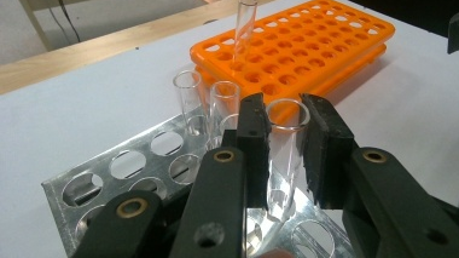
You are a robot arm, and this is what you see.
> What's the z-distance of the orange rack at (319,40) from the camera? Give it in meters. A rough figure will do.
0.31
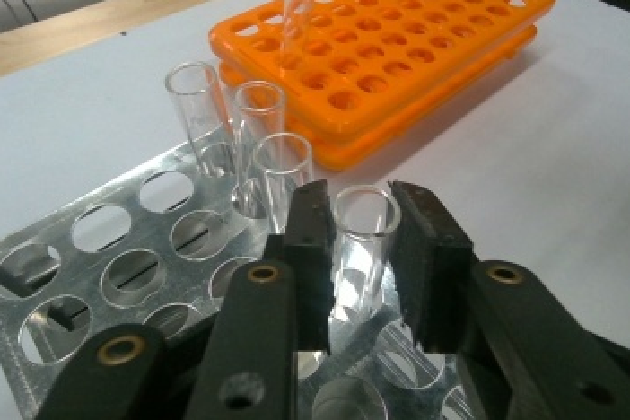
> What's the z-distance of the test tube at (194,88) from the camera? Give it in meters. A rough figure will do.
0.11
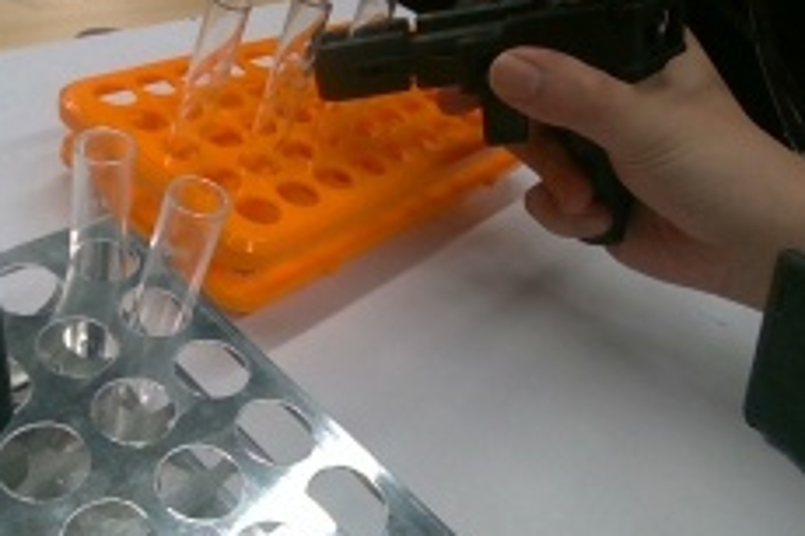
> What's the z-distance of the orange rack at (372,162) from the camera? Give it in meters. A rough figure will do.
0.34
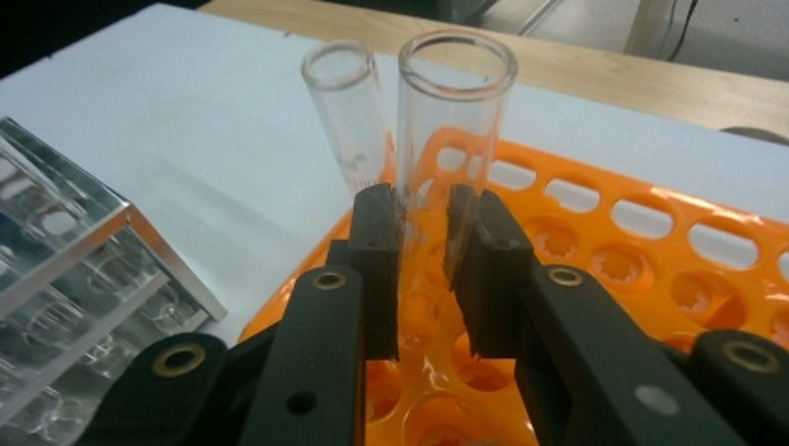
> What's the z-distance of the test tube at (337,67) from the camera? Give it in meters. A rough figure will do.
0.08
